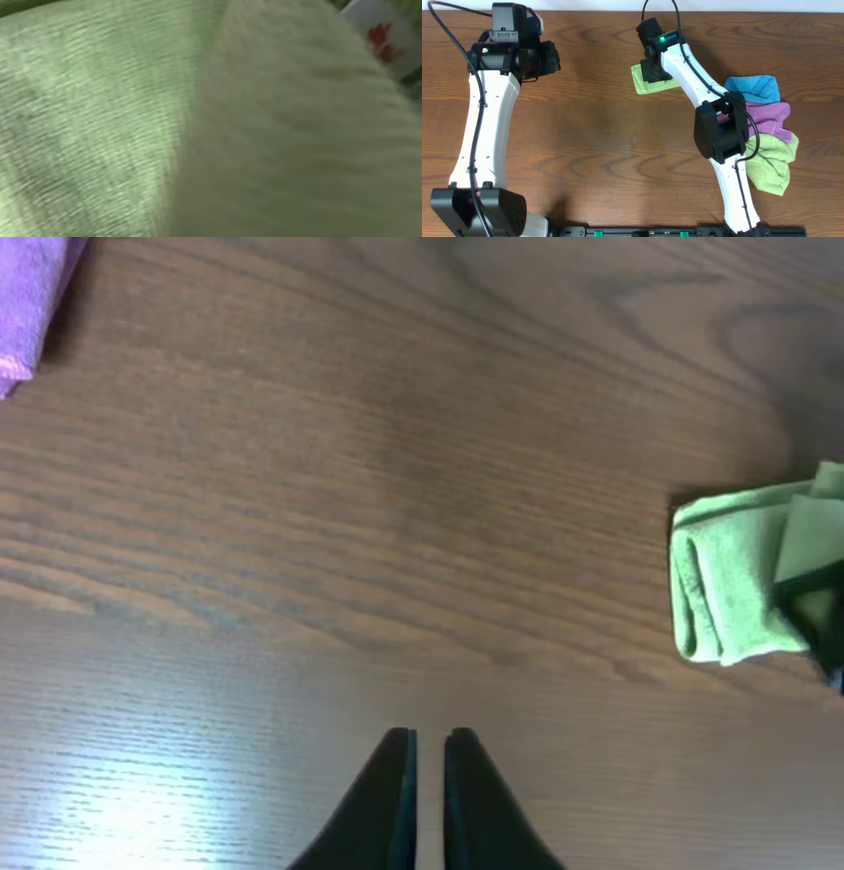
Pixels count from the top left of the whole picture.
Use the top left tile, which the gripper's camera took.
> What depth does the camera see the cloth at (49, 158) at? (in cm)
11.0 centimetres
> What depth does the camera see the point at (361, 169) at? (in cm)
7.6 centimetres
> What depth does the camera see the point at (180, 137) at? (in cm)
10.9 centimetres
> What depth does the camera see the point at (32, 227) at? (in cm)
11.2 centimetres
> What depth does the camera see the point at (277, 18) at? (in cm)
9.0 centimetres
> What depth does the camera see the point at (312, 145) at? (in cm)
7.8 centimetres
